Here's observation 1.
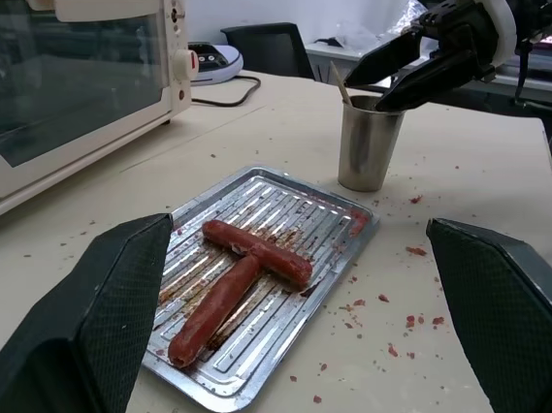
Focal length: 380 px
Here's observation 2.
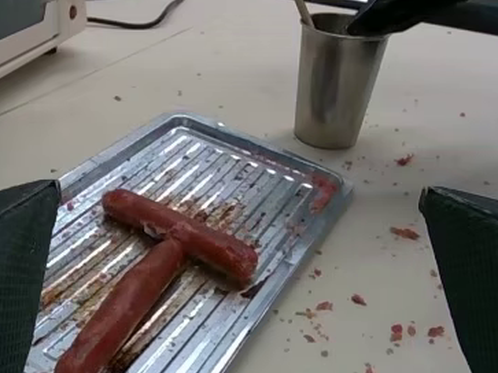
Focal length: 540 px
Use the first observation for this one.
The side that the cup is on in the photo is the right.
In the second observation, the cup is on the right.
